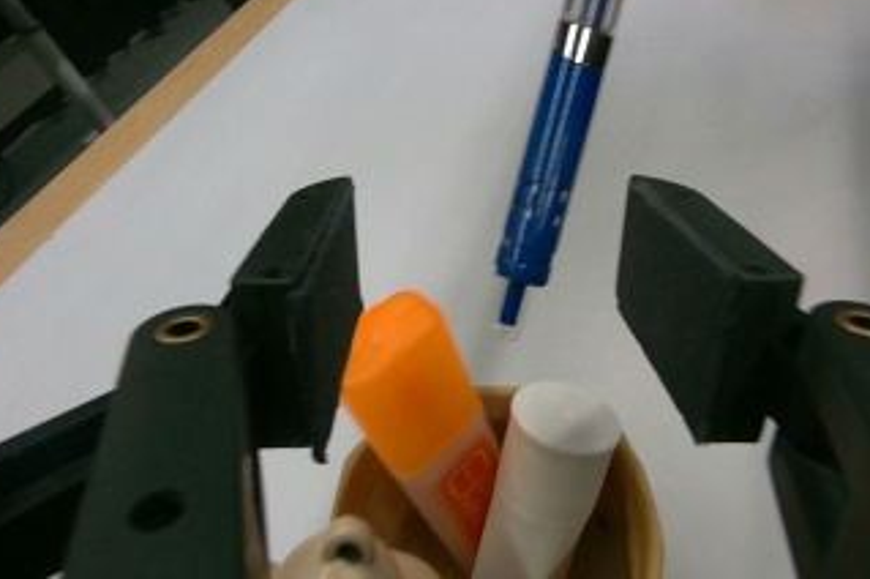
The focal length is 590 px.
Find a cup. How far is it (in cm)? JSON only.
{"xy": [636, 528], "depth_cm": 13.6}
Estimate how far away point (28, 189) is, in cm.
170.2
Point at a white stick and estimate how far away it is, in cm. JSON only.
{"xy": [552, 479], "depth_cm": 12.7}
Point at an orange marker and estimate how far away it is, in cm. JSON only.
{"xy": [418, 408], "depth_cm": 12.3}
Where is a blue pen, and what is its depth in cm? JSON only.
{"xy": [555, 148], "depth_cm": 11.3}
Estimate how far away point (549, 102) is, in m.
0.114
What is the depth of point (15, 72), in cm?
150.8
